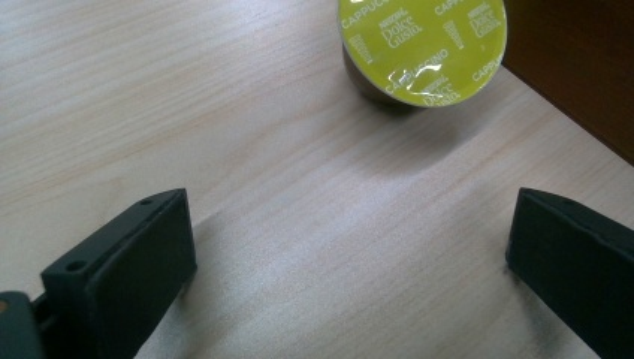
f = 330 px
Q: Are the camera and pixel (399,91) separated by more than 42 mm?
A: yep
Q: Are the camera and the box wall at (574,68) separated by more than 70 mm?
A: yep
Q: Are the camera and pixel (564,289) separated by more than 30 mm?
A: yep
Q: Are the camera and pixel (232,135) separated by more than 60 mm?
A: yep
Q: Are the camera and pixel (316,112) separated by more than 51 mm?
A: yep
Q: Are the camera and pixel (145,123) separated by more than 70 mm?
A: yep
